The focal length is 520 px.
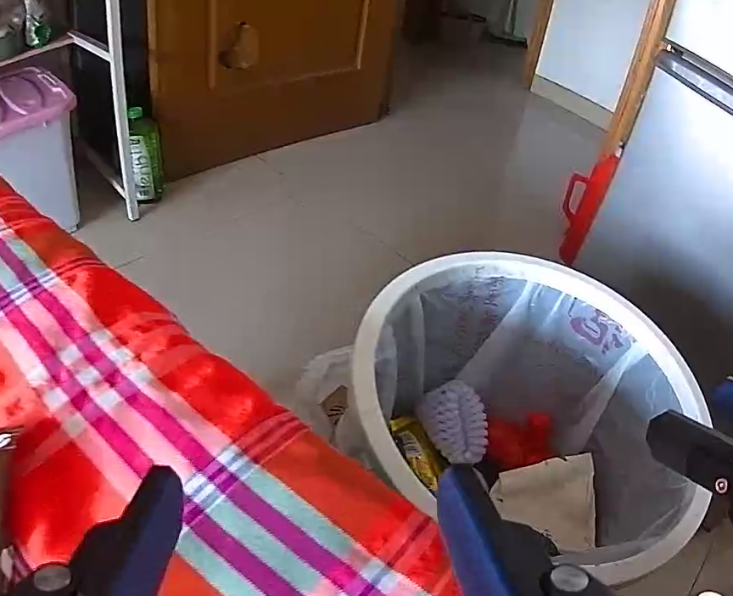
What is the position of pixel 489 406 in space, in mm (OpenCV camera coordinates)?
(104, 89, 422)

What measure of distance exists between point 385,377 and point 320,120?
1.27 m

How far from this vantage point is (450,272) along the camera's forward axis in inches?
14.03

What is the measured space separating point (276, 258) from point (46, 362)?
901 millimetres

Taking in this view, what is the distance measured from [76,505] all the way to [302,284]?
894 millimetres

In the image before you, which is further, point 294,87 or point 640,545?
point 294,87

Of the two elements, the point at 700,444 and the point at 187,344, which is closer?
the point at 700,444

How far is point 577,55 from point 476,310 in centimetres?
227.8

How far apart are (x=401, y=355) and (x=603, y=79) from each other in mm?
2309

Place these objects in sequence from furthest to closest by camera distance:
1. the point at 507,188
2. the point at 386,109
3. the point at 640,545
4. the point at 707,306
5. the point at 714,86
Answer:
the point at 386,109 > the point at 507,188 > the point at 707,306 > the point at 714,86 > the point at 640,545

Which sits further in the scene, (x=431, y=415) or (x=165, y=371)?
(x=431, y=415)

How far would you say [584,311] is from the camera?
37.5 centimetres

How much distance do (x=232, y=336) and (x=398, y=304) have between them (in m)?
0.64

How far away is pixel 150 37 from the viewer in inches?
37.95

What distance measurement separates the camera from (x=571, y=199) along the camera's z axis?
118.2 centimetres

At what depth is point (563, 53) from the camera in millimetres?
2164

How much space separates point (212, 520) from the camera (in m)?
0.15

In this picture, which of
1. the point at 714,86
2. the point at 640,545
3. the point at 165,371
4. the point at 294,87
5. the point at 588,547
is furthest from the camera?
the point at 294,87

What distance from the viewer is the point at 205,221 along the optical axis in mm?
1129

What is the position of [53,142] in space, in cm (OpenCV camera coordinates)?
(-59.4, -31.7, 85.1)

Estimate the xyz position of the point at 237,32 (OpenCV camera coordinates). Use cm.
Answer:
(-29.0, -63.9, 110.6)

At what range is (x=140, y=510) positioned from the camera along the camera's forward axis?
0.288 feet

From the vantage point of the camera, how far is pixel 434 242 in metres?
1.23
